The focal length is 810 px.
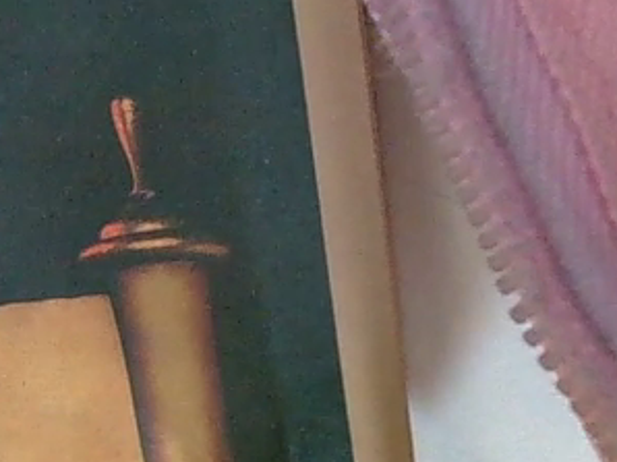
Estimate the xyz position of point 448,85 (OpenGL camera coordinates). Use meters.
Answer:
(0.012, 0.012, -0.070)

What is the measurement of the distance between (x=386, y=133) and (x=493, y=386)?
1.18 inches

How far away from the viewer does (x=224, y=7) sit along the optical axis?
3.03 inches

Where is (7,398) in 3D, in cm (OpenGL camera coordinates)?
(-3.2, -1.8, -8.5)

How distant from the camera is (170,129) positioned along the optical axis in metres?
0.079

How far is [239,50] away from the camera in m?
0.077

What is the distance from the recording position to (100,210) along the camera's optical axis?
0.265 ft

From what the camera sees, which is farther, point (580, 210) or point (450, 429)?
point (450, 429)

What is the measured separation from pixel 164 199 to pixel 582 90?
0.132 ft

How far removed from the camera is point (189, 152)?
0.259ft

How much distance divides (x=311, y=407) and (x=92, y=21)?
1.67 inches

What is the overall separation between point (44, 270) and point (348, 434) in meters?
0.035

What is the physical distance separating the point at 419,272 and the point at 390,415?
1.8cm

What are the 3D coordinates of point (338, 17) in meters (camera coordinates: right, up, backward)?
(0.003, 0.019, -0.075)

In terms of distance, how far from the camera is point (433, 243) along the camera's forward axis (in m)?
0.089

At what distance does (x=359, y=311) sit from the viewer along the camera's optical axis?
0.255 feet

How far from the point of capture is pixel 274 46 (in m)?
0.077

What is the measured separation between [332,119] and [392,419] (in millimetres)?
30

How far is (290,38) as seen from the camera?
0.250 ft
